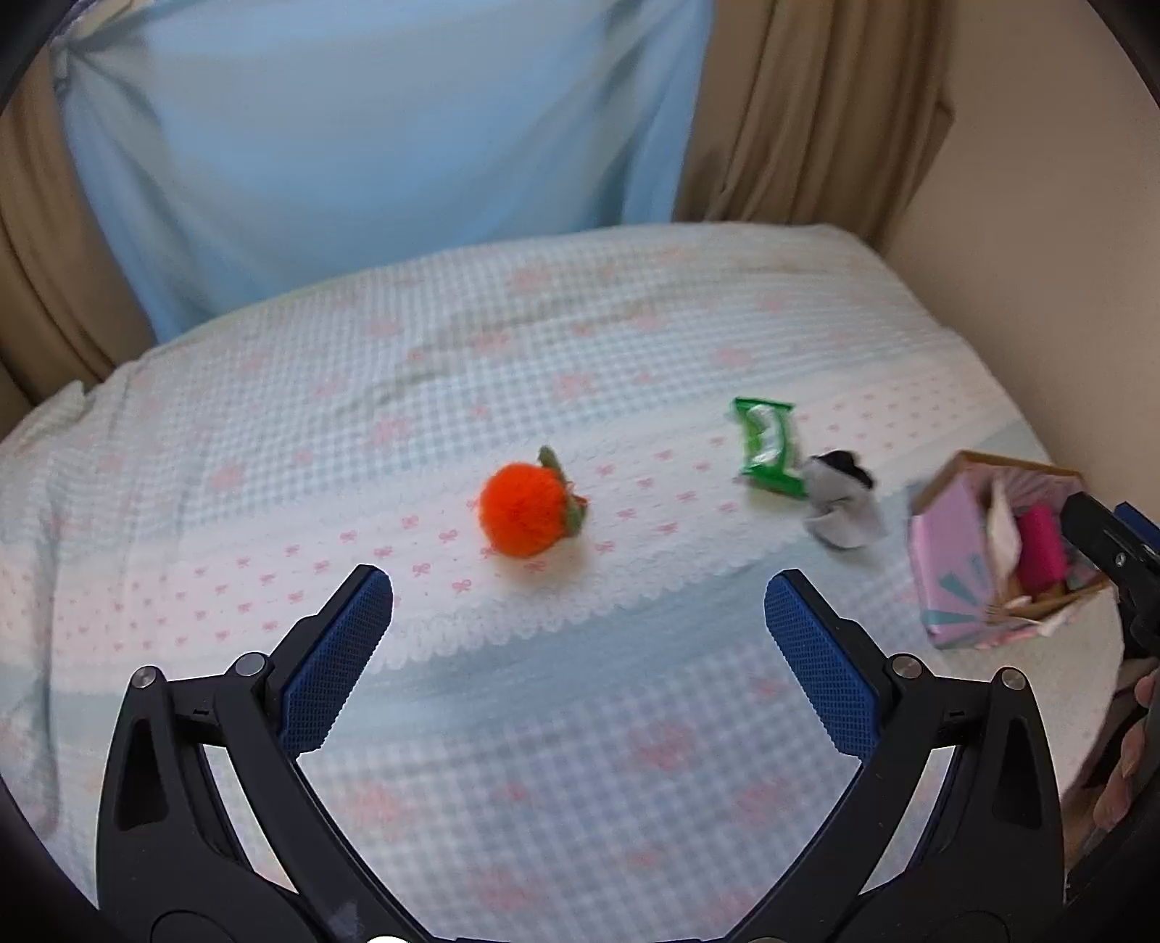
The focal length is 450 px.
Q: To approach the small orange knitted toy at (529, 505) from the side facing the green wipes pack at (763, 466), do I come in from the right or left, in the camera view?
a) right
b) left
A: a) right
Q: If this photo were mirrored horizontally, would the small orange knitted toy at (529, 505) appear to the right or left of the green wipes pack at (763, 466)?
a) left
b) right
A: b) right
